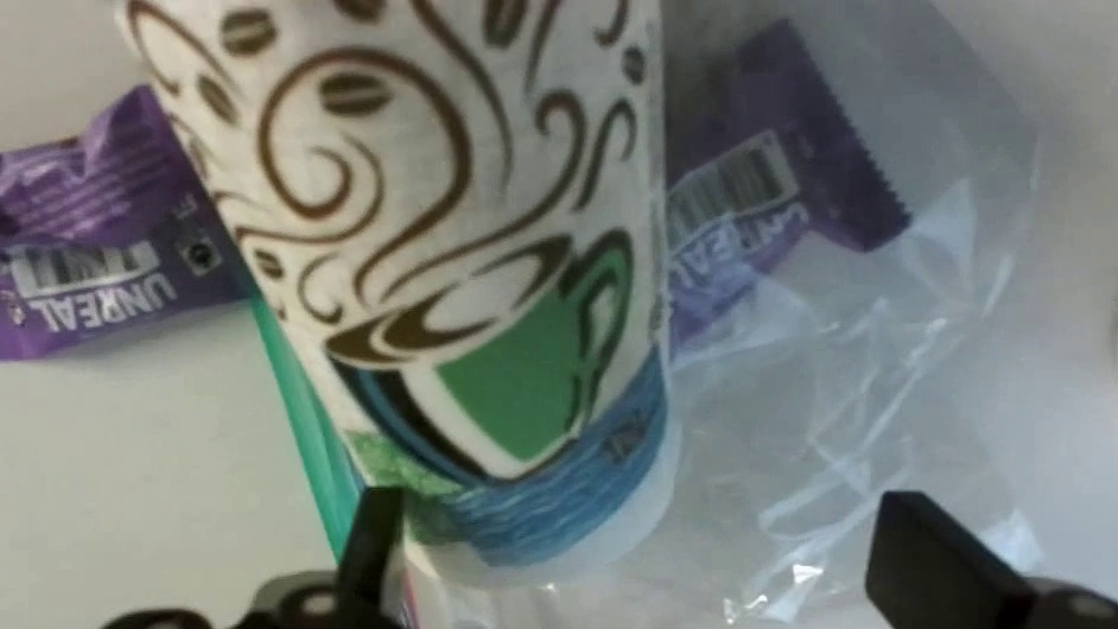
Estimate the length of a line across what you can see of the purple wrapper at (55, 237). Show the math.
Physical size ≈ 4.1 cm
Opposite edges: (29, 148), (86, 339)
Size in pixels = sqrt((86 - 29)^2 + (339 - 148)^2) = 199 px
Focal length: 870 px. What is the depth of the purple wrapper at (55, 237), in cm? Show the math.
Depth = focal length * physical size / size in pixels = 870 * 4.1 / 199 = 17.9 cm
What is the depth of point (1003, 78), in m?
0.18
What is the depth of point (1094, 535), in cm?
22.4
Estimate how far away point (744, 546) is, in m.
0.23
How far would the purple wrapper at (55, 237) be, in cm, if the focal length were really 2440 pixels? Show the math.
Depth = focal length * physical size / size in pixels = 2440 * 4.1 / 199 = 50.3 cm
